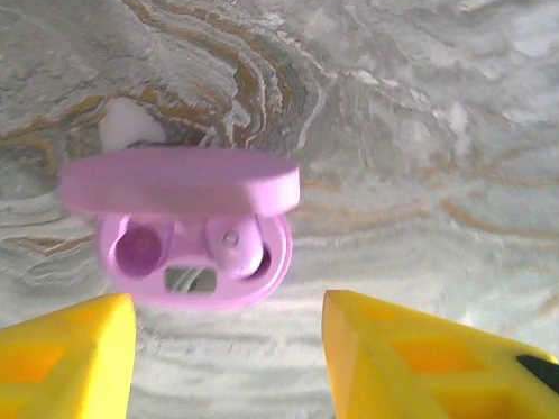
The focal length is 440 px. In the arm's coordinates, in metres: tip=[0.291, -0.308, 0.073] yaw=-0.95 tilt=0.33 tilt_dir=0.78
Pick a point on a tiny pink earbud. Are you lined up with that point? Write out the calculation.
Tiny pink earbud: pixel (231, 239)
Going straight down, the gripper lands at: (232, 258)
Error right in the image ≈ 0.000 m
Error up in the image ≈ 0.006 m
Image right, in the arm's axes = (cos(yaw), sin(yaw)) = (cos(-0.95), sin(-0.95)) = (0.582, -0.813)
Image up, in the arm's axes = (-sin(yaw), cos(yaw)) = (0.813, 0.582)
Move = error right * image right + error up * image up = 0.000 * (0.582, -0.813) + 0.006 * (0.813, 0.582) = (0.005, 0.003) m
New position = tip + move = (0.291, -0.308) + (0.005, 0.003) = (0.296, -0.305) m
Distance to move = sqrt(0.005^2 + 0.003^2) = 0.006 m
Lined up (within 0.02 m)? 0.006 < 0.02, so yes
